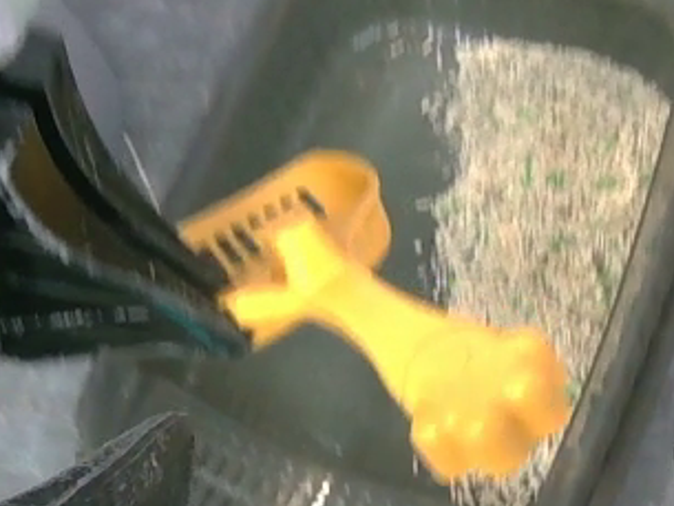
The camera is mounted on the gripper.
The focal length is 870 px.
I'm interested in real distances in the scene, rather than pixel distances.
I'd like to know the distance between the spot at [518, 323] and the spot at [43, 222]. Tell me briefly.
Roughly 28.6 centimetres.
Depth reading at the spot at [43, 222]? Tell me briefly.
Somewhere near 23.5 centimetres.
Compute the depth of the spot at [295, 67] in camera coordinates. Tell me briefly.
Approximately 51.6 centimetres.
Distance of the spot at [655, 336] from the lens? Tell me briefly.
37.8 centimetres from the camera.
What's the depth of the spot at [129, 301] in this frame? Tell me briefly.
That's 27.6 centimetres.
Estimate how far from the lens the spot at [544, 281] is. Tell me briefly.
That's 45.9 centimetres.
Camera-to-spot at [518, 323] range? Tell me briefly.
Its depth is about 45.8 centimetres.
